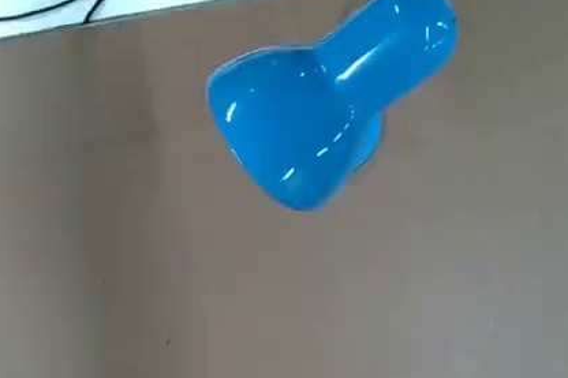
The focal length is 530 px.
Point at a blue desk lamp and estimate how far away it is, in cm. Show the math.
Pixel: (331, 88)
Edges: (233, 154), (457, 42)
Span in pixels = sqrt((457 - 233)**2 + (154 - 42)**2) = 250 px
Actual span ~ 13.2 cm
Depth = focal length * actual span / span in pixels = 530 * 13.2 / 250 = 28.0 cm
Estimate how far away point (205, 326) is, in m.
0.608
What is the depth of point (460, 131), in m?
0.609
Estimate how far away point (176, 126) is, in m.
0.618
